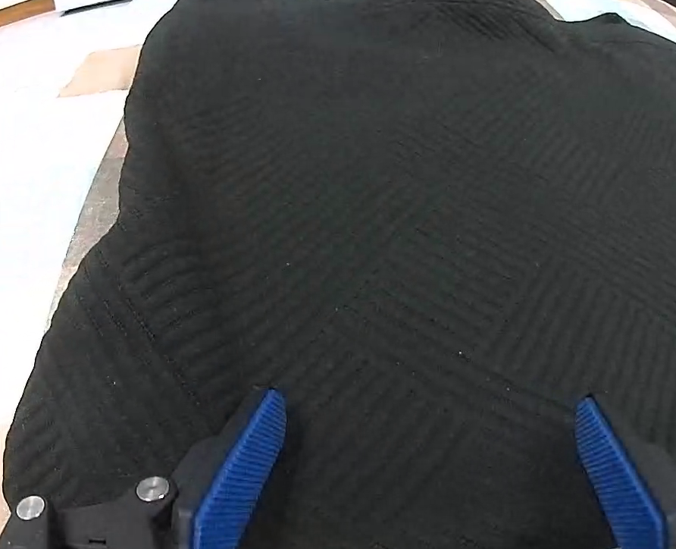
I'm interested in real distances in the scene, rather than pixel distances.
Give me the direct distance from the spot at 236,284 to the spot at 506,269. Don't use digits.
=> ten centimetres
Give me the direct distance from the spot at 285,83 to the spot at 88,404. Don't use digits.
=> nineteen centimetres
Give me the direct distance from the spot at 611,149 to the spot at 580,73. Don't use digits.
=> nine centimetres
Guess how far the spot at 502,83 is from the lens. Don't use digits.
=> twenty-six centimetres
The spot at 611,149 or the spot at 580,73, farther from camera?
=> the spot at 580,73
